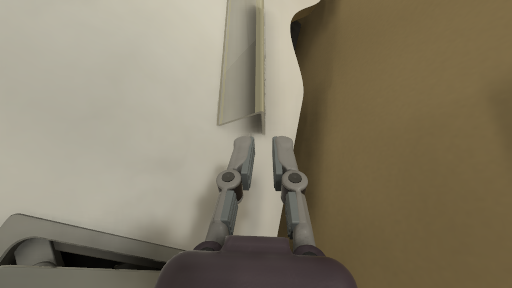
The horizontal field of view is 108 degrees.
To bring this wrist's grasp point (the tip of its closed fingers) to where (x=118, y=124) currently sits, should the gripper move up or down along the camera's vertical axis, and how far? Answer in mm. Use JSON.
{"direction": "up", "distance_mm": 23}

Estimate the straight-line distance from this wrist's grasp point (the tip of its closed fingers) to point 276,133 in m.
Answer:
0.10

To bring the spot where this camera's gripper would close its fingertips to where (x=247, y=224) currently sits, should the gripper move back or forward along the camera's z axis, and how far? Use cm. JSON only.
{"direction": "forward", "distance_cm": 5.4}

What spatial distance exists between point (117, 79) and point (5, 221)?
11.6 cm

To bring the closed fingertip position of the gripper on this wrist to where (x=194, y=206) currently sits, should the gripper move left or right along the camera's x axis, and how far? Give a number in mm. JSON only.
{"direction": "left", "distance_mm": 57}

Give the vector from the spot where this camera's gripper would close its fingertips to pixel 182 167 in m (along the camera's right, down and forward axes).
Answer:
(-0.069, 0.013, 0.043)

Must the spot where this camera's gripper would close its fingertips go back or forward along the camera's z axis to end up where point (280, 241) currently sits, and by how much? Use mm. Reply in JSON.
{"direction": "back", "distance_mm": 59}

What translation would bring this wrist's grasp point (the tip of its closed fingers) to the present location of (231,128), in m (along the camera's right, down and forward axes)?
(-0.030, -0.024, 0.075)

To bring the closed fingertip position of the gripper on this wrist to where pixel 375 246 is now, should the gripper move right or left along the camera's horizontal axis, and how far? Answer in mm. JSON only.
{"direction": "right", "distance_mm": 80}

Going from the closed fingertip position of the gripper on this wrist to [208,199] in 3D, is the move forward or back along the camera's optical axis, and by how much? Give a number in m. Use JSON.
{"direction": "forward", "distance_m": 0.045}

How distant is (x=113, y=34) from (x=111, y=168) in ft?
0.40

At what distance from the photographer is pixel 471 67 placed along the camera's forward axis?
0.12 meters

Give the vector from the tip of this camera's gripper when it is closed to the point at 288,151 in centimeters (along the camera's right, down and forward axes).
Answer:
(1.5, -0.3, -0.9)

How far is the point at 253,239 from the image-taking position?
2.44 inches

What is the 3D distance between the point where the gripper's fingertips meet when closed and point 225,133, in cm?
8.1

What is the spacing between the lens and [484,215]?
0.306ft

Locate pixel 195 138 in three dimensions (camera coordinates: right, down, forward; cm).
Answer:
(-5.7, -0.5, 17.5)

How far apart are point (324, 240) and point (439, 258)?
0.271ft

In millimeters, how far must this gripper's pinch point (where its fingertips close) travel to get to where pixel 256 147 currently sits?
82

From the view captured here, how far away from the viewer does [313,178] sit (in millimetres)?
218
